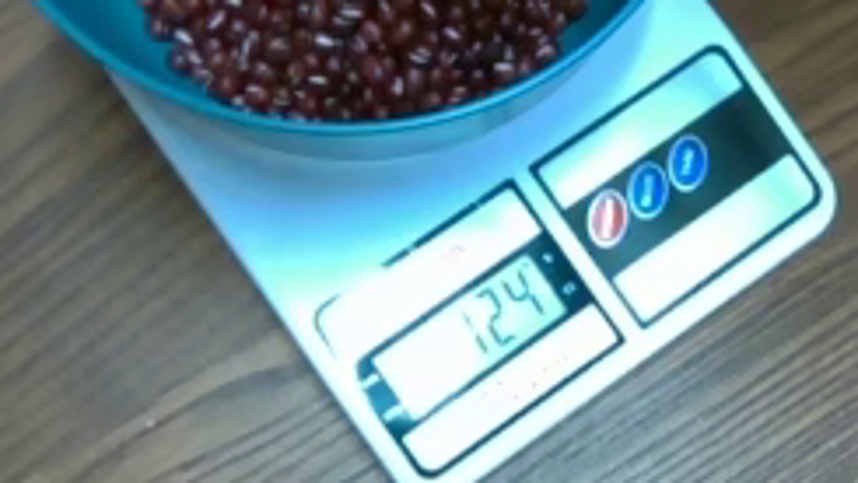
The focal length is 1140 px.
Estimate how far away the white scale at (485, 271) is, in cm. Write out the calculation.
Actual size ≈ 15.0 cm
Edge pixels: (273, 302), (704, 3)
Size in the image = √((704 - 273)² + (302 - 3)²) = 525 px
Depth = focal length · actual size / size in the image = 1140 · 15.0 / 525 = 32.6 cm
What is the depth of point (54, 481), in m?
0.32
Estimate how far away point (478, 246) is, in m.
0.32
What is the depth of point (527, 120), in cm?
31.9
